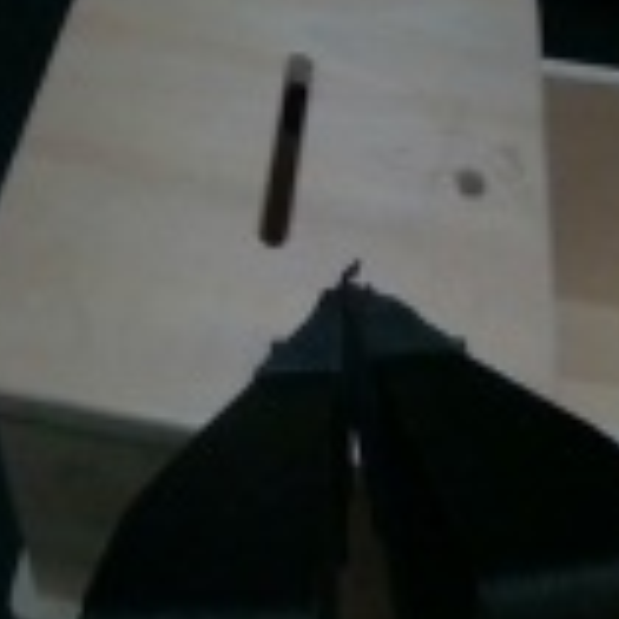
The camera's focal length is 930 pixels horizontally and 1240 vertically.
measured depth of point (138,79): 27 centimeters
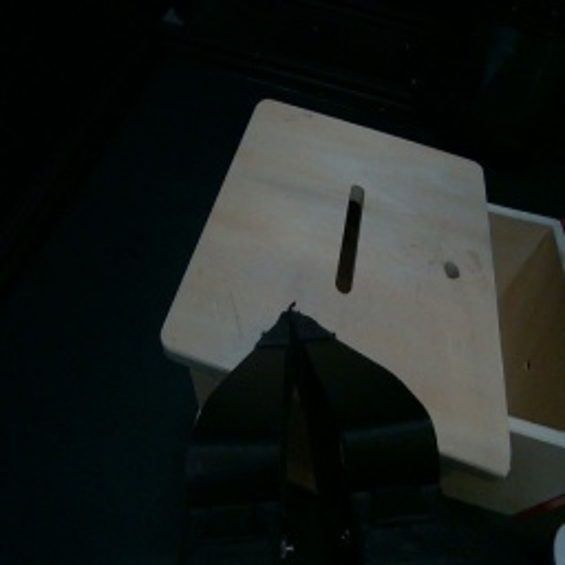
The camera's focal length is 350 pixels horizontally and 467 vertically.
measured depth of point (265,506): 7 centimeters
